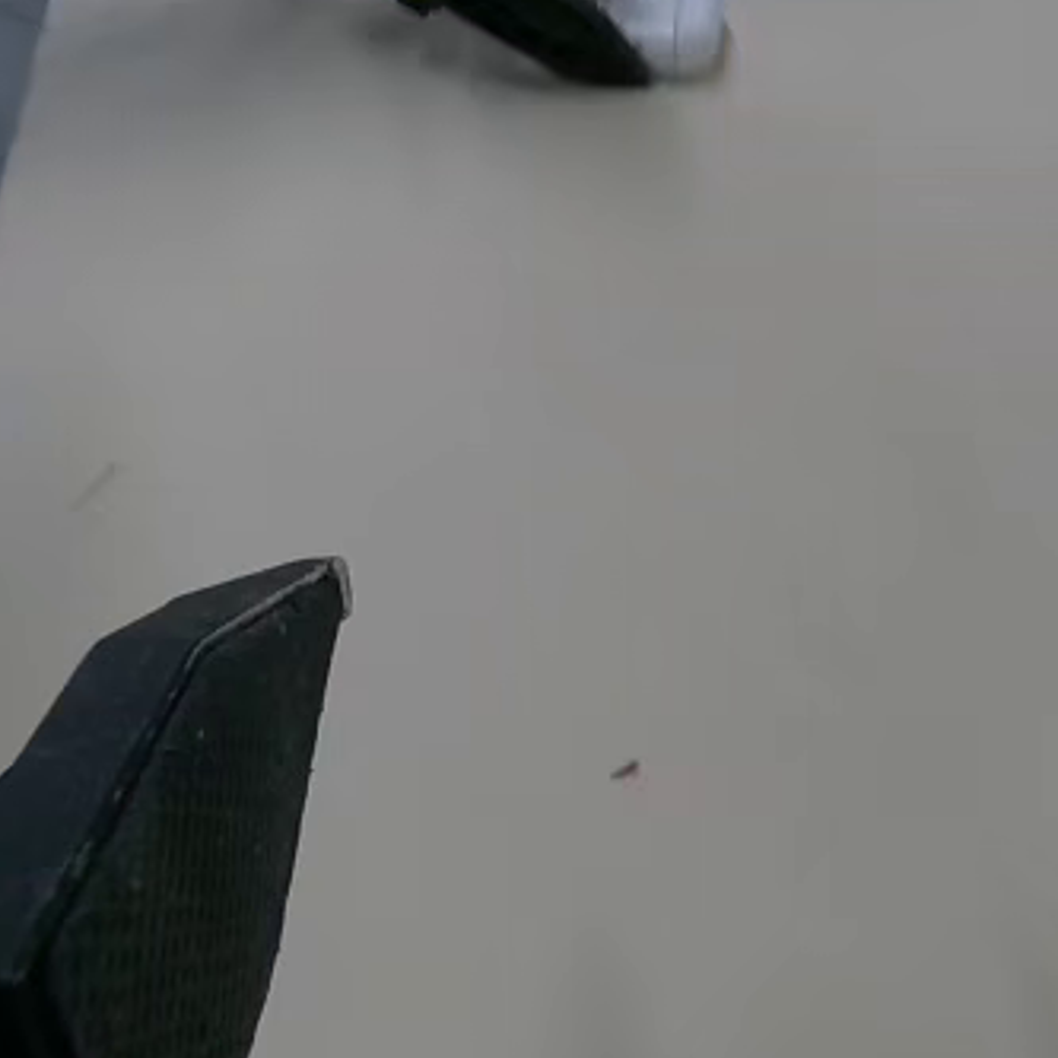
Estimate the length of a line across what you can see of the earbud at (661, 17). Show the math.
True size ~ 3.8 cm
Endpoints: (611, 17), (722, 17)
Size in pixels = 722 - 611 = 111 px
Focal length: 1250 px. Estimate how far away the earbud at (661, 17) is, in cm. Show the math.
Depth = focal length * true size / size in pixels = 1250 * 3.8 / 111 = 42.8 cm
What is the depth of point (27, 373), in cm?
33.7
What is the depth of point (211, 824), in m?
0.074
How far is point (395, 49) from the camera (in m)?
0.427
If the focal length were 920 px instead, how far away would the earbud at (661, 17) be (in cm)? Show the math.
Depth = focal length * true size / size in pixels = 920 * 3.8 / 111 = 31.5 cm
